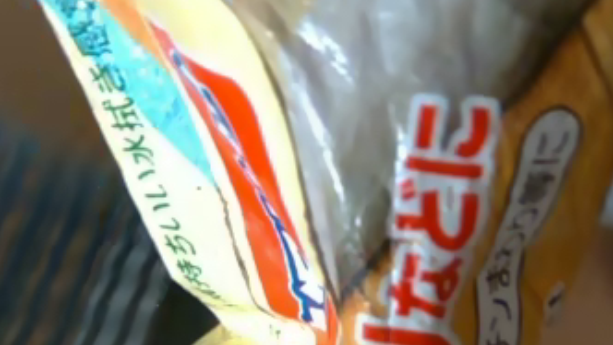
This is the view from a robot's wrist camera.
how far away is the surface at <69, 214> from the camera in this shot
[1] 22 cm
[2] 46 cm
2

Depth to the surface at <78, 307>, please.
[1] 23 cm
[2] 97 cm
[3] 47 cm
3

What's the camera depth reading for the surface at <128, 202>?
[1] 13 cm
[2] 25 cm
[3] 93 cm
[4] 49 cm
4

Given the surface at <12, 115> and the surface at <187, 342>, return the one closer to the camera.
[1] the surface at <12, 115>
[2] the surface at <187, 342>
1

